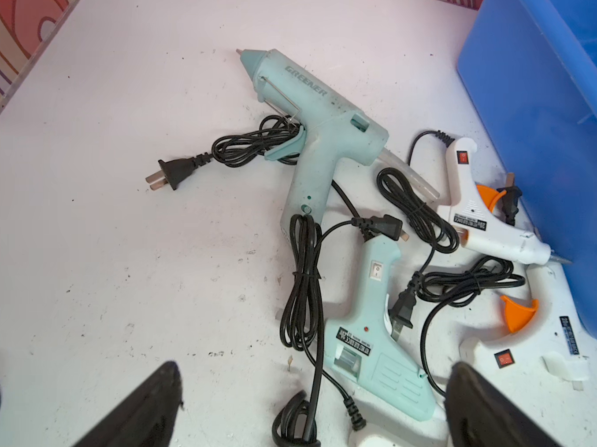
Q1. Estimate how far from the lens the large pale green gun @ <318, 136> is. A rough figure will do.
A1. About 28 centimetres.

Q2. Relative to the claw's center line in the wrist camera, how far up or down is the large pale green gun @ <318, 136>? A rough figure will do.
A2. 2 centimetres up.

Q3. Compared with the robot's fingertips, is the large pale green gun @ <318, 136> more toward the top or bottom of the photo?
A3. Top.

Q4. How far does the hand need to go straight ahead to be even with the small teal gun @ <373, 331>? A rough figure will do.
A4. About 11 centimetres.

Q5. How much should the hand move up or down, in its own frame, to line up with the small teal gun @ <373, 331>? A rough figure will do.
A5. 10 centimetres down.

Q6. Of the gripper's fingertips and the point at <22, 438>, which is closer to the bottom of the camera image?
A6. The point at <22, 438>.

